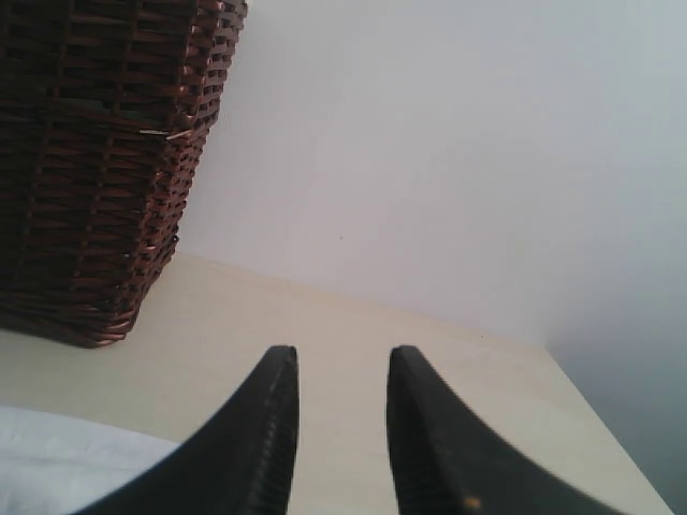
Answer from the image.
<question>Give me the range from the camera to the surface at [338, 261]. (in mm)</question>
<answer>Roughly 698 mm.</answer>
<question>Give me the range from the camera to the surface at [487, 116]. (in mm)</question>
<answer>Roughly 635 mm.</answer>
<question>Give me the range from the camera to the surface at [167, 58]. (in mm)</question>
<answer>Roughly 384 mm.</answer>
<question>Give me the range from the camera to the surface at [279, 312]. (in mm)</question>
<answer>Roughly 617 mm.</answer>
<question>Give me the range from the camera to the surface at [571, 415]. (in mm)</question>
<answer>Roughly 614 mm.</answer>
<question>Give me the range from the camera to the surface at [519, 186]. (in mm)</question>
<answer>Roughly 670 mm.</answer>
